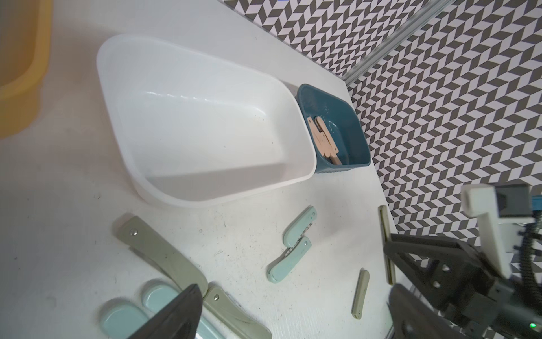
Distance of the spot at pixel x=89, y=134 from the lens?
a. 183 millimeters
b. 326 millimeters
a
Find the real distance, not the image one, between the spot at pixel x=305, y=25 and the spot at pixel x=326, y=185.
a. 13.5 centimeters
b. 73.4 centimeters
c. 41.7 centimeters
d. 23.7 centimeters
c
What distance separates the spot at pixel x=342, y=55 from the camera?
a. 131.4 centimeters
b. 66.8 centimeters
b
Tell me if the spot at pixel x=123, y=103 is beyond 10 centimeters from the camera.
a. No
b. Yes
b
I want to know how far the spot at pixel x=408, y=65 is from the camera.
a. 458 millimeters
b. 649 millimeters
b
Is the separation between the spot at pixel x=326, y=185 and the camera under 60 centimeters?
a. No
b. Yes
b
